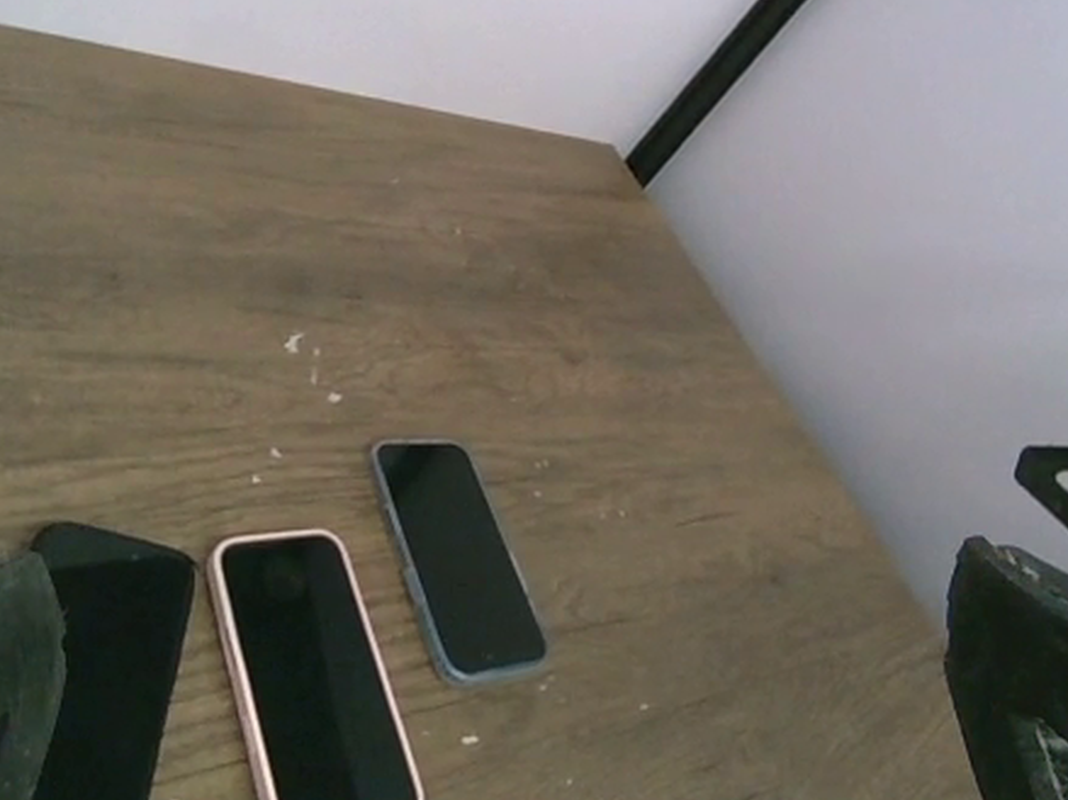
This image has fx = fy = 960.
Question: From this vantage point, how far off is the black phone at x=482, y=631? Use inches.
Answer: 20.6 inches

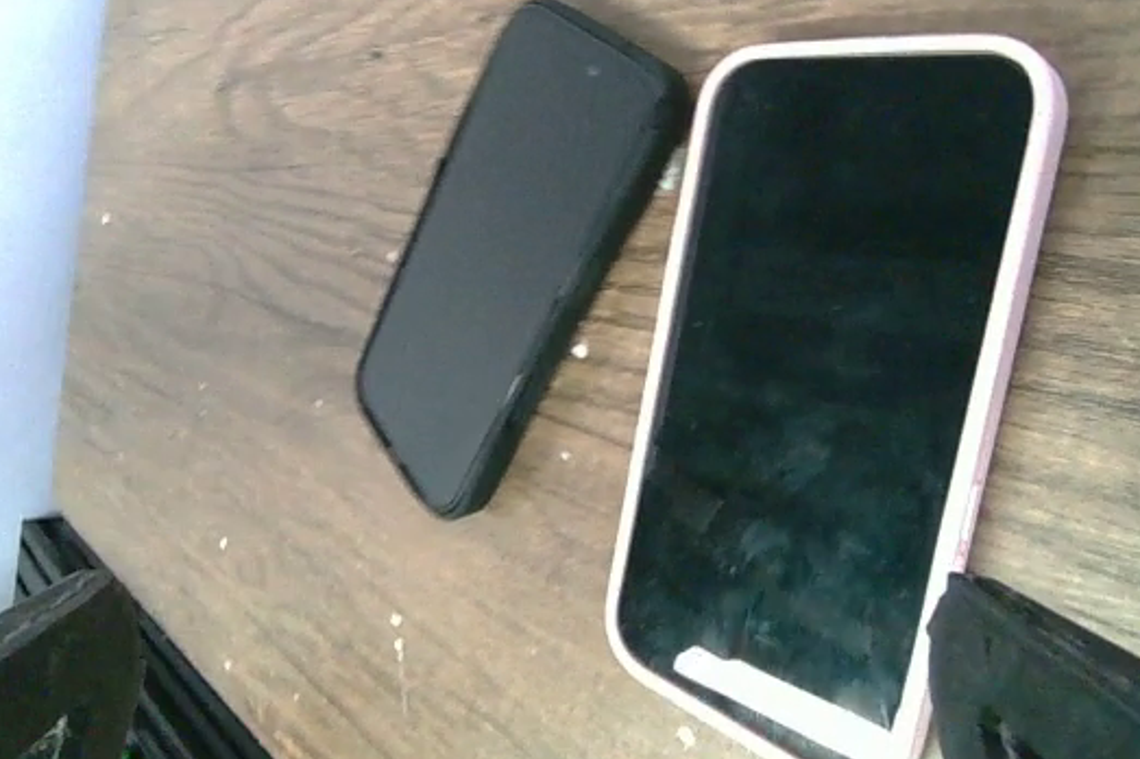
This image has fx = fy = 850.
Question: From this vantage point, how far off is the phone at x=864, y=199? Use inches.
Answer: 6.8 inches

